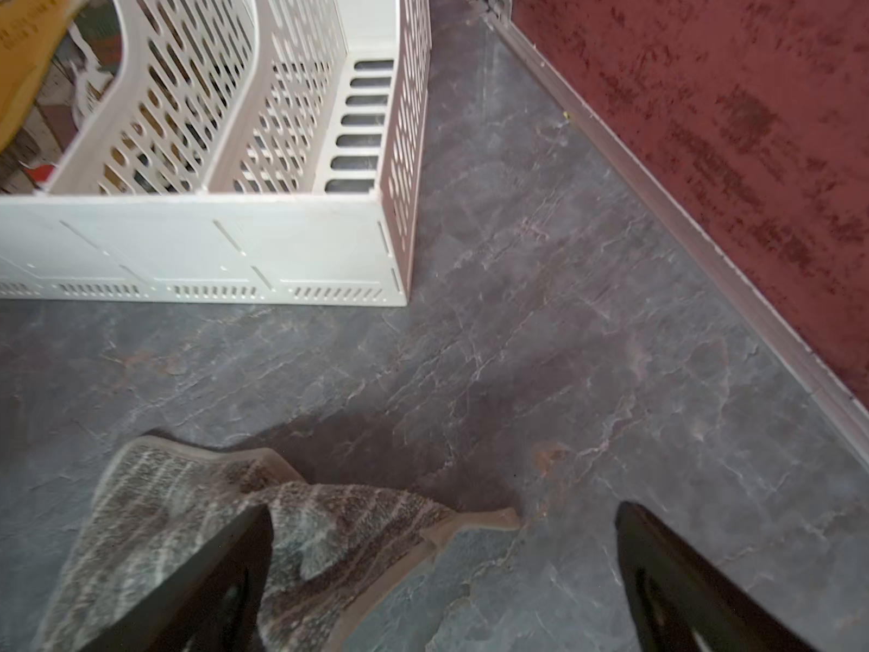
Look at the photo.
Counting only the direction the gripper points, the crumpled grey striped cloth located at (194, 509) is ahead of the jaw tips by 3.7 centimeters.
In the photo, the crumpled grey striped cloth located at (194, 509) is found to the left of the gripper.
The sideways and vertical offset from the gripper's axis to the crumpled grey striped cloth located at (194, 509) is 10.0 centimeters to the left and 4.3 centimeters down.
